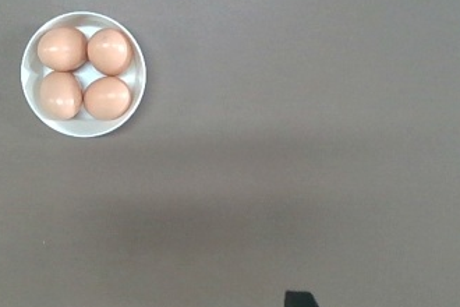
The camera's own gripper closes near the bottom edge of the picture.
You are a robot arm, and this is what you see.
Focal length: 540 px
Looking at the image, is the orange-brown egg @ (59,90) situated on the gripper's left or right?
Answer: left
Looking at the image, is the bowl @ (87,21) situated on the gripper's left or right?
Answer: left
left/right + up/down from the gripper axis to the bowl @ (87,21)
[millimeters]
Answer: left 64 millimeters, then up 100 millimeters
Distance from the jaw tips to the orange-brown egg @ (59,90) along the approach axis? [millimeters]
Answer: 360 millimeters
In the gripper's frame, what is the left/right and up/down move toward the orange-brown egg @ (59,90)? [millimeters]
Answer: left 88 millimeters, then up 35 millimeters
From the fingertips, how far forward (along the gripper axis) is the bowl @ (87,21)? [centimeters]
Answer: 38.3 centimeters
